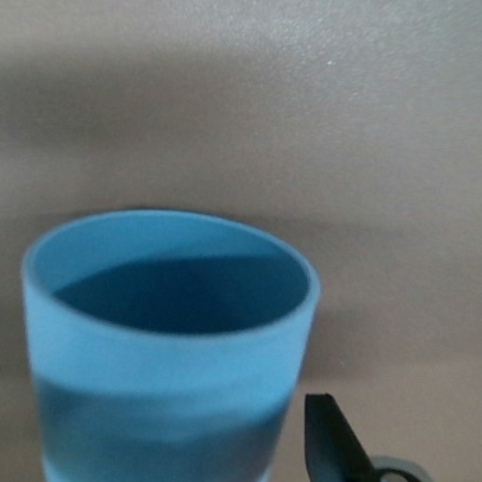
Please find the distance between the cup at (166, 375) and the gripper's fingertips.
Close to 54 millimetres.
